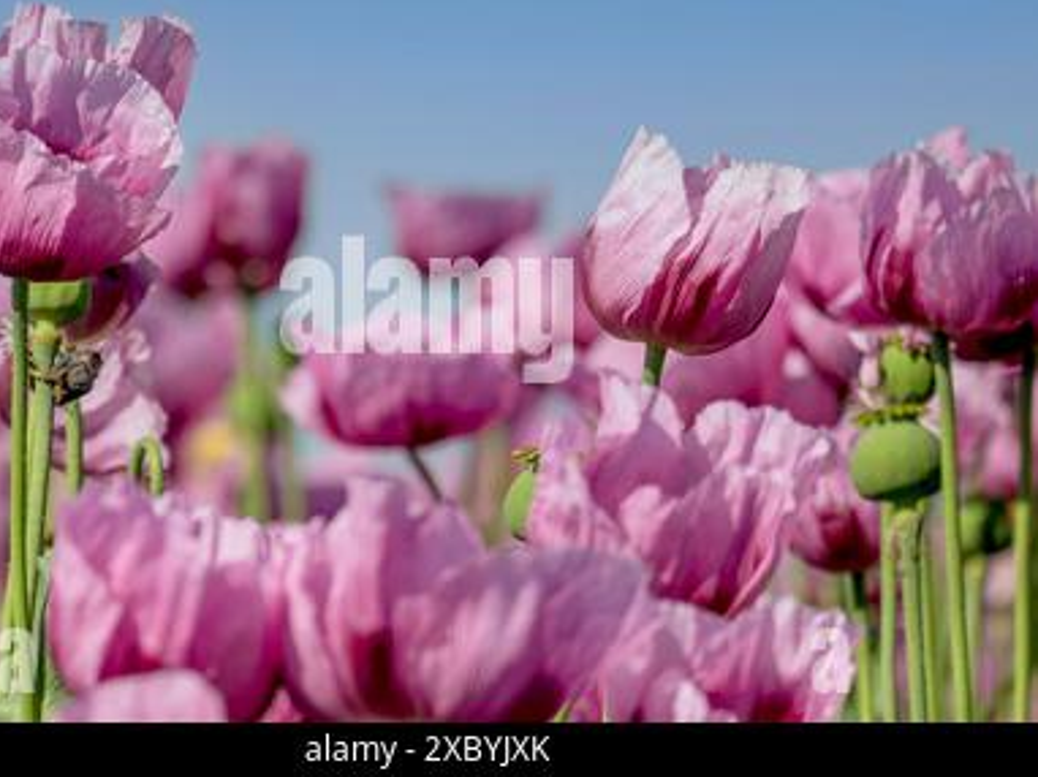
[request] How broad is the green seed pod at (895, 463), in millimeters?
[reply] 29 mm.
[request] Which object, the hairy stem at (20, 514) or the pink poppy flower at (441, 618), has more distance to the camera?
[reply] The hairy stem.
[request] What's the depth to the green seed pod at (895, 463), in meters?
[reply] 1.509 m.
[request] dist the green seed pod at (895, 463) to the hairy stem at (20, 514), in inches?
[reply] 16.6 in.
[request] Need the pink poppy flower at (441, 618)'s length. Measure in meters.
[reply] 0.081 m.
